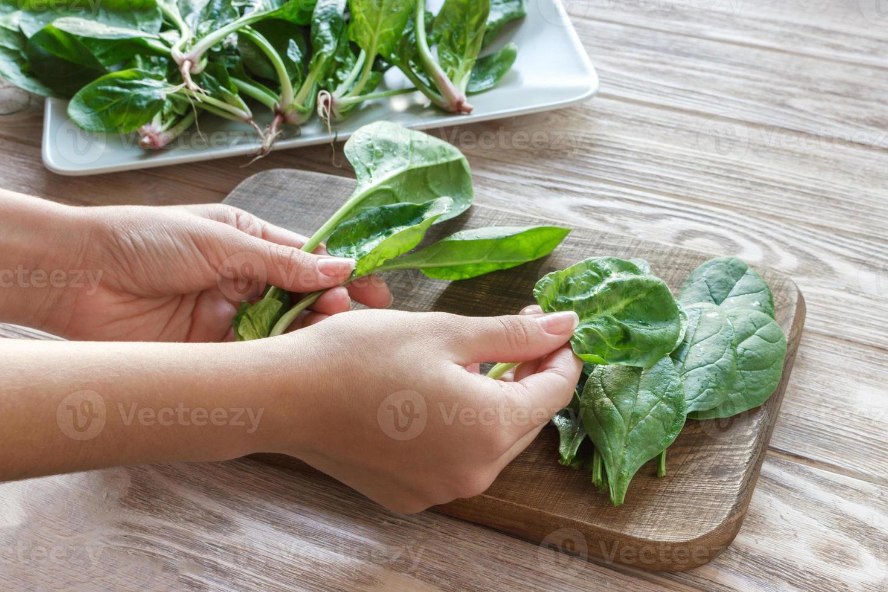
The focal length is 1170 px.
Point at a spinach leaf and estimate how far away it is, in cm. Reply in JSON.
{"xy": [481, 251], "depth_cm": 61.7}
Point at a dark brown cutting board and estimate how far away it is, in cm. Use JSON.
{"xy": [536, 476], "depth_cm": 56.1}
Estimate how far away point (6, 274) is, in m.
0.608
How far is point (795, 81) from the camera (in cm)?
81.3
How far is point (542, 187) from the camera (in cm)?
74.5
